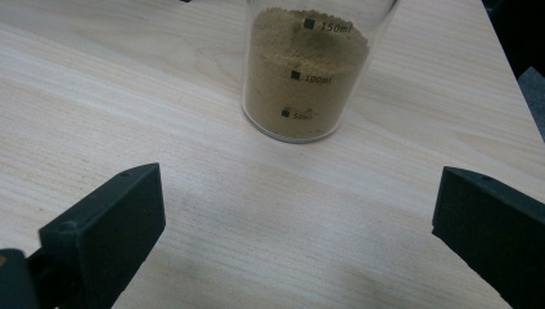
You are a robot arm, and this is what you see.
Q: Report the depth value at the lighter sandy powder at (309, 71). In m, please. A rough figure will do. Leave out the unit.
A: 0.11
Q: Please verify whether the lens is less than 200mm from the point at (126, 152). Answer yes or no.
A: yes
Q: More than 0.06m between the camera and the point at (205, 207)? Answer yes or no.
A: yes
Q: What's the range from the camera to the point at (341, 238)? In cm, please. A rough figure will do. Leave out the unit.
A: 12
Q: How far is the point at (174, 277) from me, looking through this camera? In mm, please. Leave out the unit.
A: 101
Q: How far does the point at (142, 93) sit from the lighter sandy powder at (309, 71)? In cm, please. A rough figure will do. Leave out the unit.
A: 9
